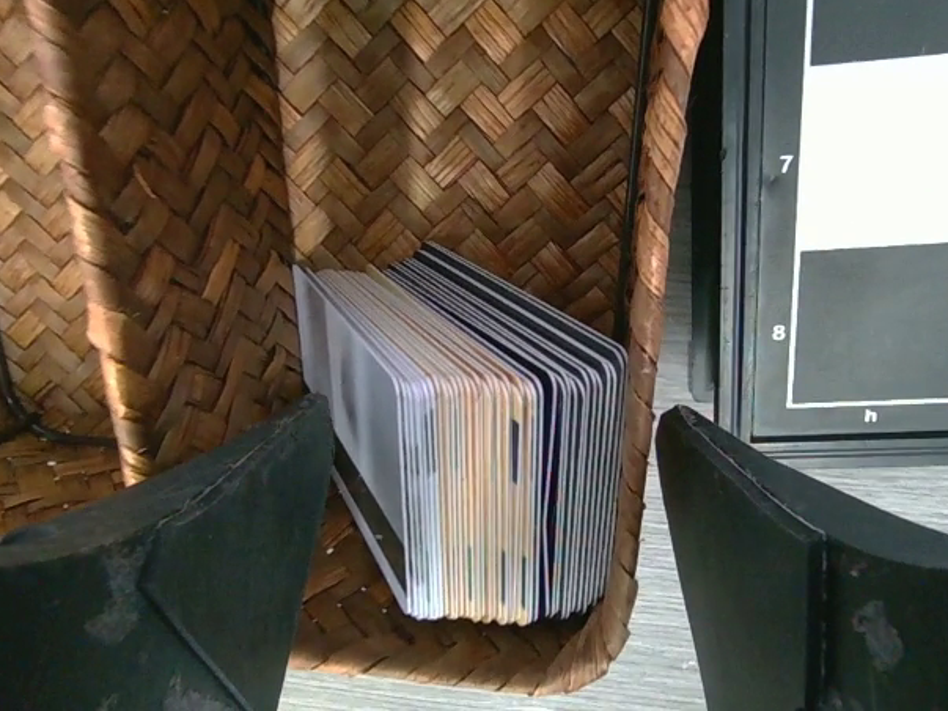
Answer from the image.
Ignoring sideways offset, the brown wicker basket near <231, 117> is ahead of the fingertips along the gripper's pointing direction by 47 millimetres.
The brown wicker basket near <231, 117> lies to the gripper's left.
